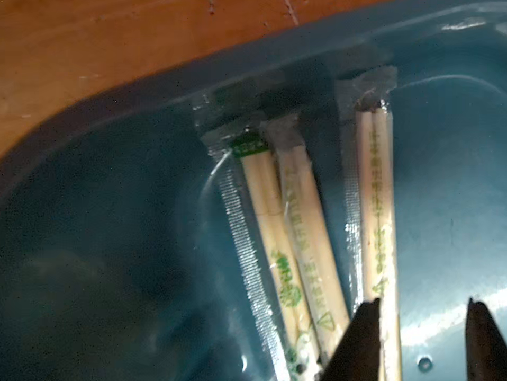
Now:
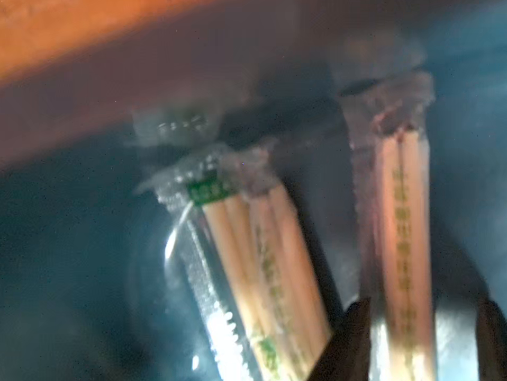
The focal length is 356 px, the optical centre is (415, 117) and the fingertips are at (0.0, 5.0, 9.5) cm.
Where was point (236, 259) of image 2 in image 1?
[264, 197]
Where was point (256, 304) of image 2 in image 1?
[278, 230]
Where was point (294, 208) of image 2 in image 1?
[309, 160]
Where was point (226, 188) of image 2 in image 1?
[261, 145]
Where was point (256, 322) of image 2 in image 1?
[276, 245]
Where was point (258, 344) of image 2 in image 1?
[276, 262]
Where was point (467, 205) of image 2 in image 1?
[419, 156]
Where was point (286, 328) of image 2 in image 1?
[301, 245]
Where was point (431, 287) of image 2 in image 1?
[393, 213]
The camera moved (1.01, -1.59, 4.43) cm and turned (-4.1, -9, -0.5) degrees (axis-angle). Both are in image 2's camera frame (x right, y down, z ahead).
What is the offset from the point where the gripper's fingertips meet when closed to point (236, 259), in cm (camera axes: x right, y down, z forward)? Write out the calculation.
Same point in image 1: (264, 197)
Lens distortion: small
Corrected for the turn = (264, 197) rotated by (4.1, 9, 0.5) degrees = (327, 166)
Shift in y = 166 - 259 = -93 px
Pixels from centre = 166 - 117 = 49 px
Depth = (focal length · move down - pixels from centre · move ahead) / shift = (356 · (-1.59) - 49 · 4.43) / (-93) = (-566.04 - 217.07) / (-93) = -783.11 / (-93) = 8.4 cm
Right of the camera ≈ -4.2 cm
Down from the camera ≈ 3.2 cm
Offset = (right, down, depth) - fingertips = (-4.2, 3.2, 8.4) - (0.0, 5.0, 9.5) = (-4.2, -1.8, -1.1) cm
Would closing now pinch that exact spot? no
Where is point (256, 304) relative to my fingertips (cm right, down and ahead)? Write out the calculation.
Same point in image 1: (278, 230)
Lens distortion: small
Corrected for the turn = (278, 230) rotated by (4.1, 9, 0.5) degrees = (340, 197)
Shift in y = 197 - 304 = -107 px
Pixels from centre = 197 - 117 = 80 px
Depth = (focal length · move down - pixels from centre · move ahead) / shift = (356 · (-1.59) - 80 · 4.43) / (-107) = (-566.04 - 354.4) / (-107) = -920.44 / (-107) = 8.6 cm
Right of the camera ≈ -3.9 cm
Down from the camera ≈ 4.2 cm
Offset = (right, down, depth) - fingertips = (-3.9, 4.2, 8.6) - (0.0, 5.0, 9.5) = (-3.9, -0.8, -0.9) cm
Would closing now pinch that exact spot? maybe
